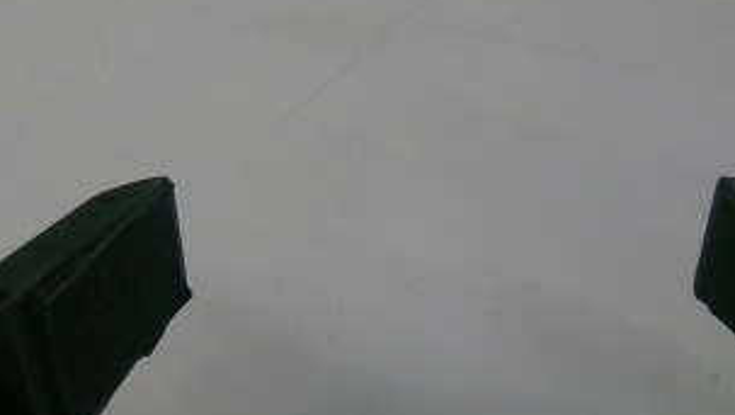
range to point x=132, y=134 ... 22.7 cm
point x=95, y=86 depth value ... 25.6 cm
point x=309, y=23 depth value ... 30.7 cm
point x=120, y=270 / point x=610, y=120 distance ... 21.8 cm
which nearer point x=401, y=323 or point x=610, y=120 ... point x=401, y=323
